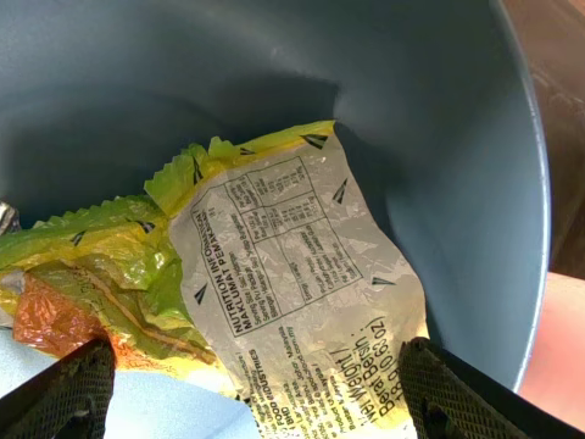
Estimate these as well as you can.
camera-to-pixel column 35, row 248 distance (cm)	8
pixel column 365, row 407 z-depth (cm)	9
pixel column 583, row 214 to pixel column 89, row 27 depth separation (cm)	10
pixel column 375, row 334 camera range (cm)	9
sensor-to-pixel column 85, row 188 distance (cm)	9
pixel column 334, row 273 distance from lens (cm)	9
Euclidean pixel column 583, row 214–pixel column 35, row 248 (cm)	21
